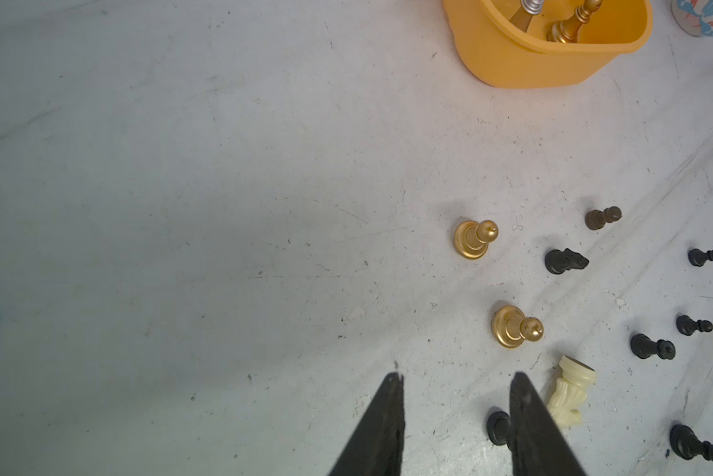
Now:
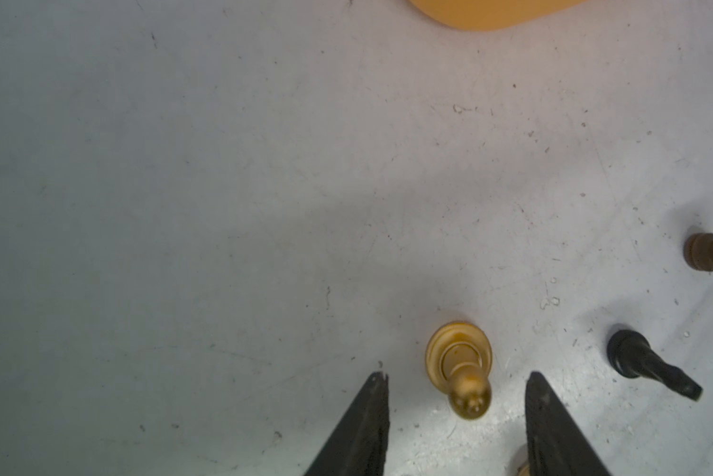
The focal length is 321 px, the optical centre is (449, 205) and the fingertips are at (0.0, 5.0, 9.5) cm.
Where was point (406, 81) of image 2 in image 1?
[456, 100]
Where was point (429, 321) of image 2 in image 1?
[455, 221]
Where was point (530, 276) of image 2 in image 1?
[509, 211]
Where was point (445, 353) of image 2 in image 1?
[466, 231]
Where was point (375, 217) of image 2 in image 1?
[433, 161]
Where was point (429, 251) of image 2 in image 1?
[458, 185]
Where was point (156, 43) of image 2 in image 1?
[332, 46]
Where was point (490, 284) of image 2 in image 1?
[488, 210]
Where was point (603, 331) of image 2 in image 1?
[543, 249]
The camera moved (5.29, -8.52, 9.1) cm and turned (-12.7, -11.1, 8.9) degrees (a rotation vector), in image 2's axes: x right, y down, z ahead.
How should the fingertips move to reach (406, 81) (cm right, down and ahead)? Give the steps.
Match in image 1: (456, 100)
Lens distortion: small
With the camera's turn undone = (456, 100) rotated by (12.7, 11.1, -8.9) degrees = (499, 6)
Disparity in x = 499 - 406 = 93 px
Pixels from centre = 499 - 449 = 50 px
Depth = (focal length * move right - pixels from centre * move ahead) / disparity = (321 * 5.29 - 50 * 9.1) / 93 = (1698.09 - 455) / 93 = 1243.09 / 93 = 13.4 cm
Right of the camera ≈ -1.8 cm
Down from the camera ≈ -4.8 cm
From the fingertips = (right, down, depth) - fingertips = (-1.8, -4.8, 13.4) - (0.0, 5.0, 9.5) = (-1.8, -9.8, 3.9) cm
Between the fingers? no
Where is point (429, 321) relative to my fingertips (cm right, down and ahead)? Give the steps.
Match in image 1: (455, 221)
Lens distortion: small
With the camera's turn undone = (455, 221) rotated by (12.7, 11.1, -8.9) degrees = (516, 143)
Disparity in y = 143 - 321 = -178 px
Pixels from centre = 143 - 205 = -62 px
Depth = (focal length * move down - pixels from centre * move ahead) / disparity = (321 * (-8.52) - (-62) * 9.1) / (-178) = (-2734.92 - (-564.2)) / (-178) = -2170.72 / (-178) = 12.2 cm
Right of the camera ≈ -0.8 cm
Down from the camera ≈ 4.1 cm
From the fingertips = (right, down, depth) - fingertips = (-0.8, 4.1, 12.2) - (0.0, 5.0, 9.5) = (-0.8, -0.9, 2.7) cm
Between the fingers? no
